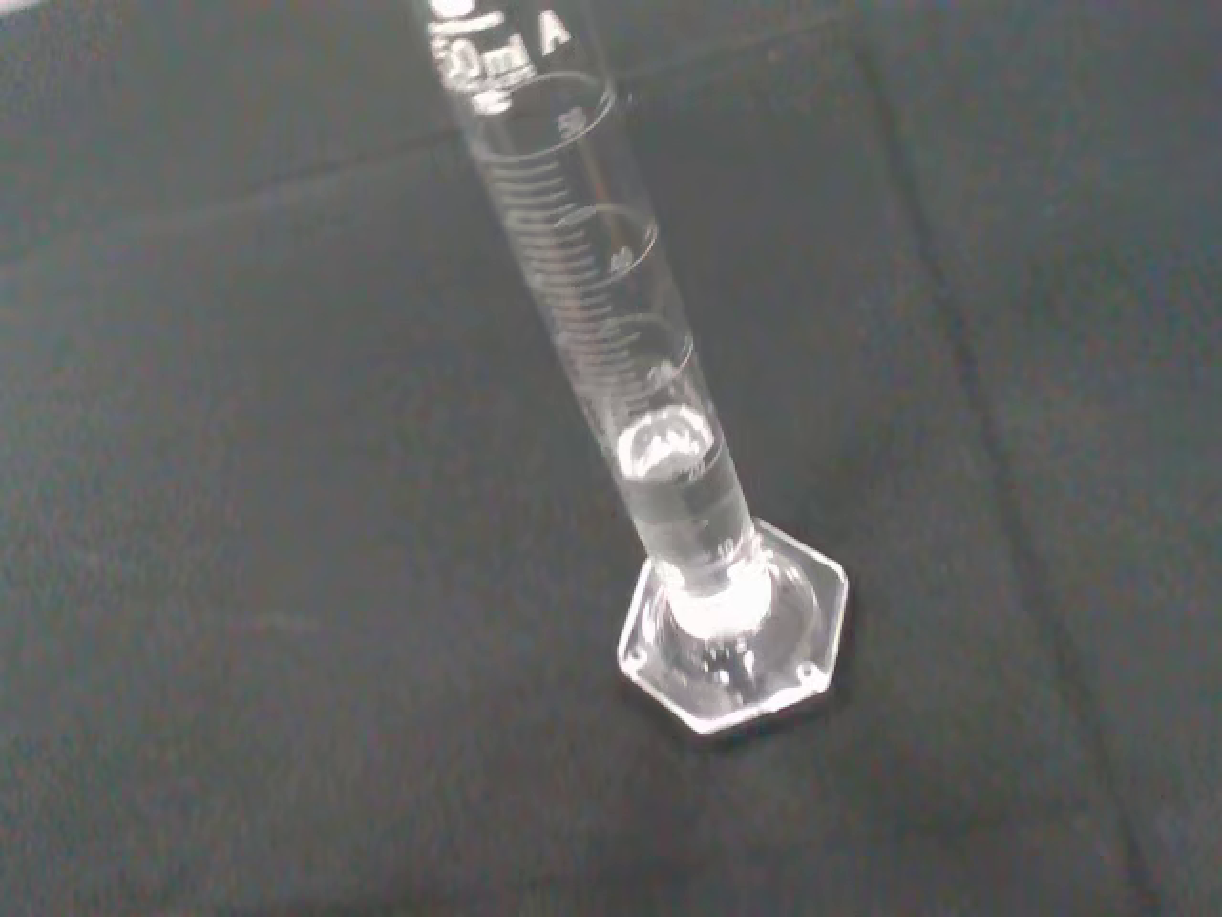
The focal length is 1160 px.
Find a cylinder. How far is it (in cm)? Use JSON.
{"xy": [524, 75], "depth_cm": 18.8}
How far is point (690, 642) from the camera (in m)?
0.303
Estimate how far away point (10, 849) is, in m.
0.337
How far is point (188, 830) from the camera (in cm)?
32.2
